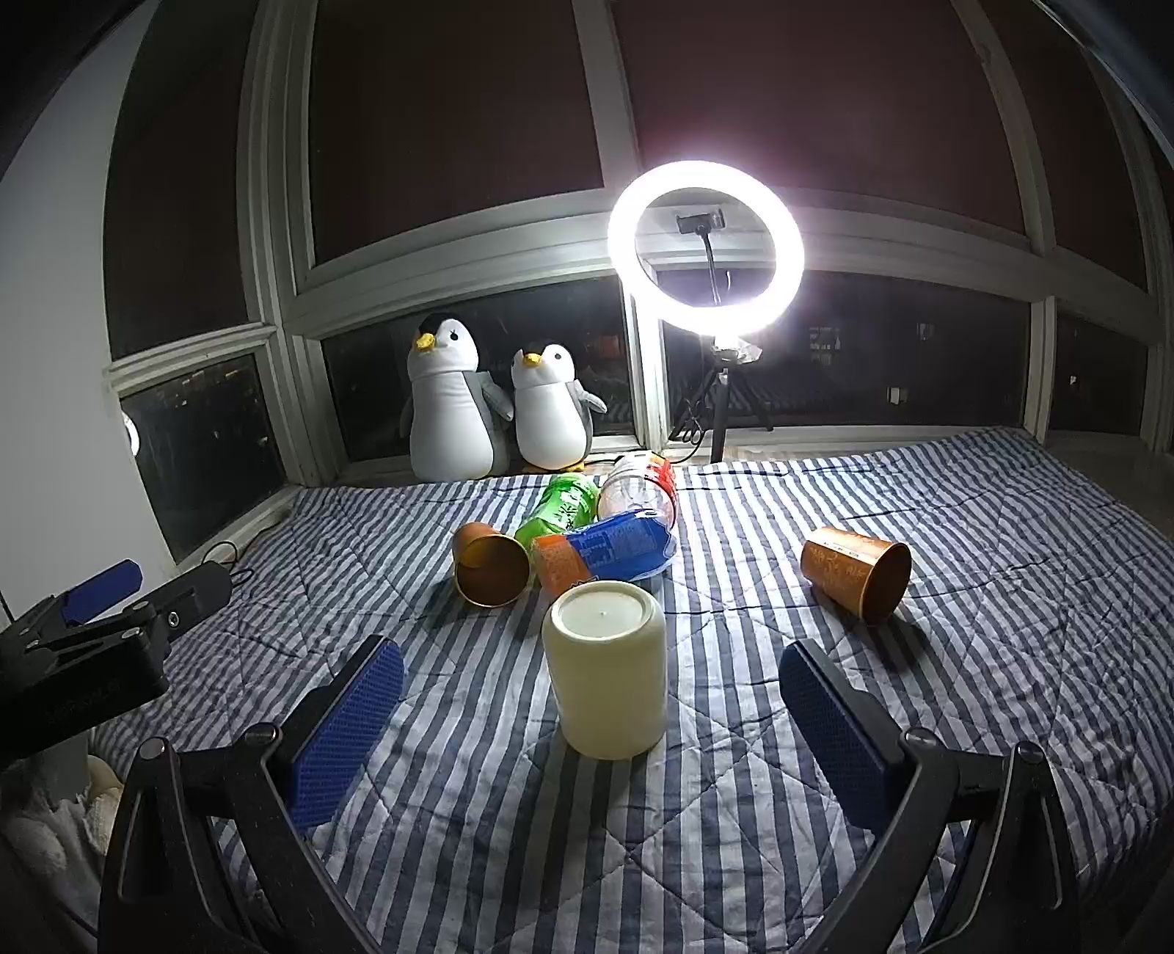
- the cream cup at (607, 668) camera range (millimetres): 229
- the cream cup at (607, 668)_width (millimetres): 68
